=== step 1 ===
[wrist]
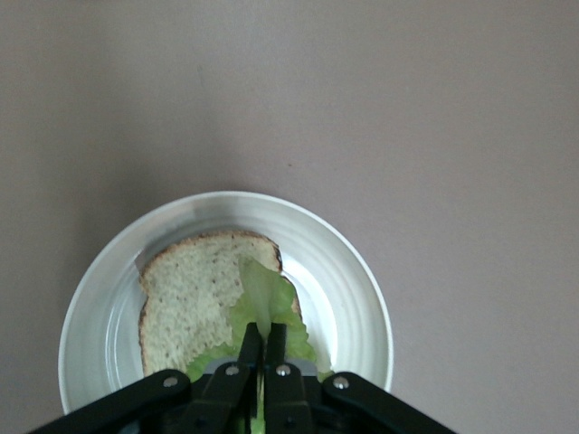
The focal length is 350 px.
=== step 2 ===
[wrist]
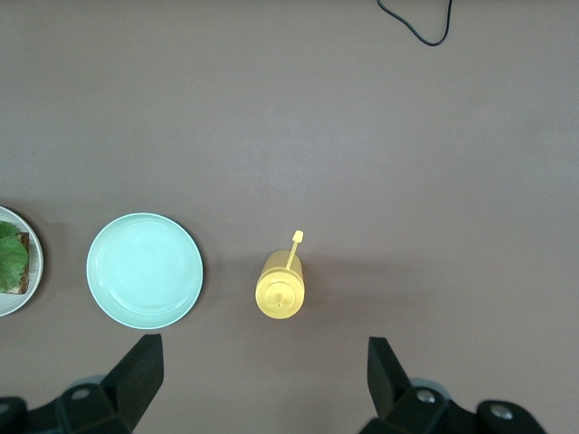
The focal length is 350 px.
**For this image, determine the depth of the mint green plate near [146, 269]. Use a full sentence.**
The estimated depth of the mint green plate near [146, 269] from the camera is 604 millimetres.

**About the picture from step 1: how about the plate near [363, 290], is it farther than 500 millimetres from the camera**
No

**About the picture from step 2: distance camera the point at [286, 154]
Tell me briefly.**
The scene depth at the point at [286, 154] is 592 millimetres.

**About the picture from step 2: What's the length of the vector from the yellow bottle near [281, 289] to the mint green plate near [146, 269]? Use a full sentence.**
Measured point to point, the yellow bottle near [281, 289] and the mint green plate near [146, 269] are 295 millimetres apart.

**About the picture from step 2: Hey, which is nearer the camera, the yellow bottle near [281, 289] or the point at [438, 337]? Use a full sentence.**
Of the two, the yellow bottle near [281, 289] and the point at [438, 337], the one nearest the camera is the yellow bottle near [281, 289].

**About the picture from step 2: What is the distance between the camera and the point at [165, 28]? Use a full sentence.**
Relative to the camera, the point at [165, 28] sits at a depth of 583 millimetres.

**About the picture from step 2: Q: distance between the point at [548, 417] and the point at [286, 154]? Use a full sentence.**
Measured in 3D, the distance from the point at [548, 417] to the point at [286, 154] is 653 millimetres.

